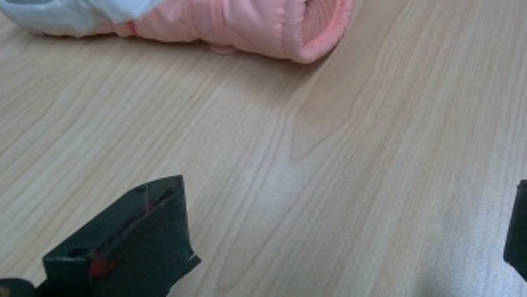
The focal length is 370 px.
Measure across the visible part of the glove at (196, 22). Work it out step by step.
Physical span ~ 18.2 cm
Edges: (15, 22), (348, 22)
Span in pixels = 348 - 15 = 333 px
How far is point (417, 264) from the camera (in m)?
0.12
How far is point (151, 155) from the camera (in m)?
0.16
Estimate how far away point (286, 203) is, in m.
0.14
